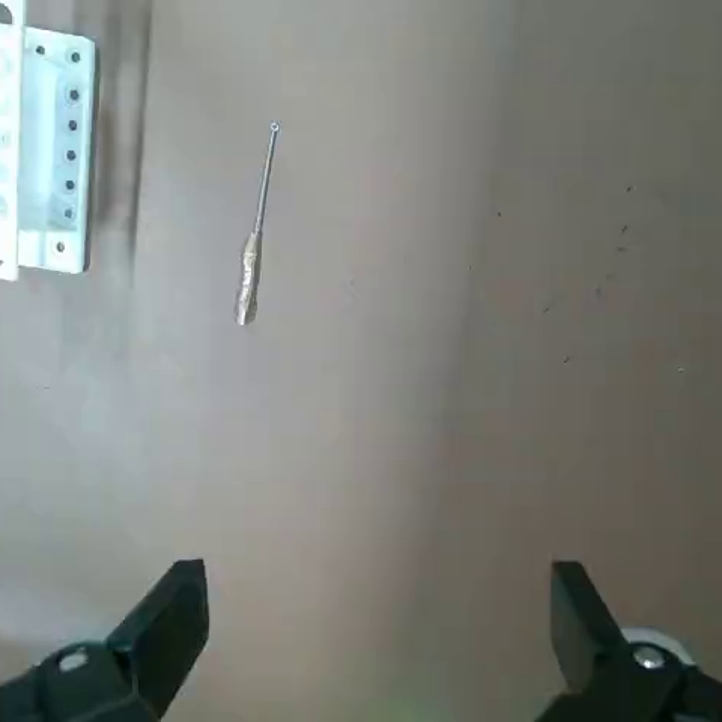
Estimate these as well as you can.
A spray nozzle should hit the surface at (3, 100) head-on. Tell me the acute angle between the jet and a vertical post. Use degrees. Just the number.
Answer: 8
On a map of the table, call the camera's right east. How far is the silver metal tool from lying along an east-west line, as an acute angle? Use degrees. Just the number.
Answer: 81
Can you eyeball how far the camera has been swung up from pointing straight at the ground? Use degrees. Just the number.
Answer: 14
